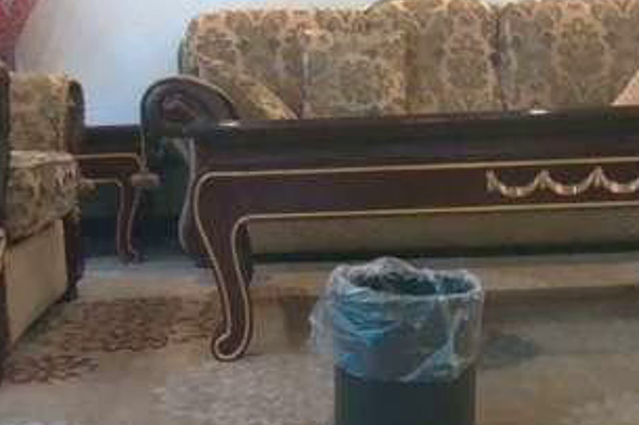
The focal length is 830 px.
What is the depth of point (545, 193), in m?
1.71
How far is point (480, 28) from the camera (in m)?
3.35
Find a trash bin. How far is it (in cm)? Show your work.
Location: (397, 327)
Opposite edges: (334, 362), (474, 368)
Size in the image = √((474 − 334)² + (368 − 362)²) = 140 px
True size ≈ 20.1 cm
Distance = focal length × true size ÷ size in the image = 830 × 20.1 ÷ 140 = 119.2 cm
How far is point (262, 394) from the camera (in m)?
1.58
